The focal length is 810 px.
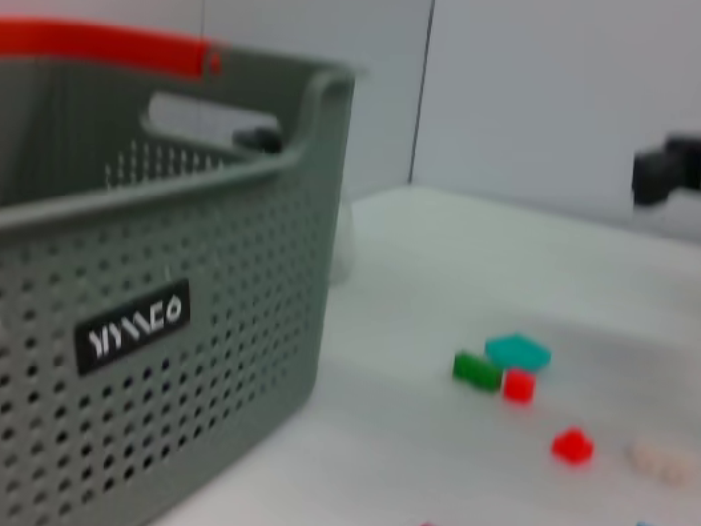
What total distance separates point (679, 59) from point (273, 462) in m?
0.67

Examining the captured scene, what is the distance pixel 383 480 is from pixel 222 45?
0.27 m

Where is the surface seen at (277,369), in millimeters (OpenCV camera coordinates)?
(-38, 55, 414)

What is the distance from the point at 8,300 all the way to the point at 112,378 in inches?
2.36

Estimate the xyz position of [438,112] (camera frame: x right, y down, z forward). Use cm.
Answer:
(10.8, -18.5, 99.8)

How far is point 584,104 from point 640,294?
0.29m

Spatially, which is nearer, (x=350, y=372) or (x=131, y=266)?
(x=131, y=266)

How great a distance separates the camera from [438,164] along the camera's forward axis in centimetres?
101.4

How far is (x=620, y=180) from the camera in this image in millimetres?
918

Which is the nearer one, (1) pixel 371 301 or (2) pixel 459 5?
(1) pixel 371 301

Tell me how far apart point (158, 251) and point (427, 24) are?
2.431 feet

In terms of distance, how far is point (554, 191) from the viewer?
0.95 meters

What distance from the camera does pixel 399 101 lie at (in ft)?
3.17

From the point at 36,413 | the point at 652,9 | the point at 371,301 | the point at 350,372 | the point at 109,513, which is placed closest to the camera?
the point at 36,413

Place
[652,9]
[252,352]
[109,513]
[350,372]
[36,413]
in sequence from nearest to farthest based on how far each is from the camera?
[36,413] → [109,513] → [252,352] → [350,372] → [652,9]

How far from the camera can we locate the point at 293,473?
40.5cm

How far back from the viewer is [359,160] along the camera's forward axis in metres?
0.92

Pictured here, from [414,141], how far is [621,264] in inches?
13.07

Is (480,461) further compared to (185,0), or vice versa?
(185,0)

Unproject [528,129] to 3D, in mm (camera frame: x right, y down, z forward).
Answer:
(207, -155, 952)

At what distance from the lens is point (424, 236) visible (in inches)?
32.29

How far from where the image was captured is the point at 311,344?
444 millimetres

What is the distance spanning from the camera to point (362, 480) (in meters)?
0.41
